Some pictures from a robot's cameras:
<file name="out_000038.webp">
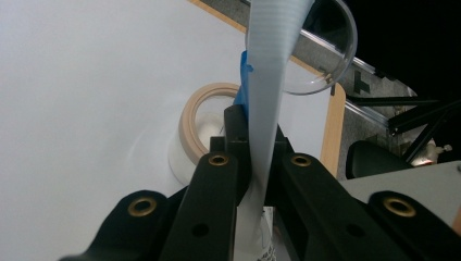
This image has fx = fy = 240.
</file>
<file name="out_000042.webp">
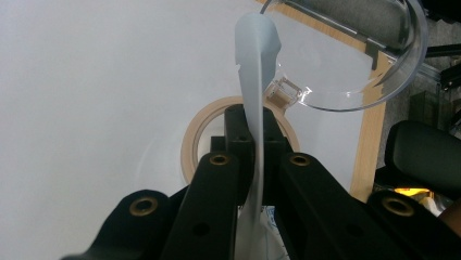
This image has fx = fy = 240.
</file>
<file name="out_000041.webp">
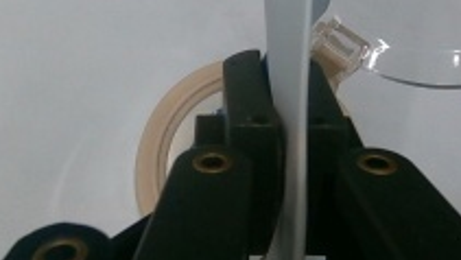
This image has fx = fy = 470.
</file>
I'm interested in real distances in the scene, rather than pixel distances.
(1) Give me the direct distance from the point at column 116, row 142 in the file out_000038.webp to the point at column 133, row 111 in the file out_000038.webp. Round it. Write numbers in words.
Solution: Four centimetres.
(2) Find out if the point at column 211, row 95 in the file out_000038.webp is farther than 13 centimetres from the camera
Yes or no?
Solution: Yes.
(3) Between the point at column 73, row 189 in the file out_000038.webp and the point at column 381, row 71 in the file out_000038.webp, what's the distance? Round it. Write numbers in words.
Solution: One hundred eighty-one centimetres.
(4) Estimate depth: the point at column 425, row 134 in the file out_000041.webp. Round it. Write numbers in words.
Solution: Twenty-nine centimetres.
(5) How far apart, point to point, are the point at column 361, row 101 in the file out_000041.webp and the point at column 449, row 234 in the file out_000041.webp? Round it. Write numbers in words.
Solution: Twenty-three centimetres.
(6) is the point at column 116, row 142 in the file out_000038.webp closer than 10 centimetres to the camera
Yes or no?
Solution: No.
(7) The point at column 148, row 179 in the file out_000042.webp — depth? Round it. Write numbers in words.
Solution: Twenty-three centimetres.
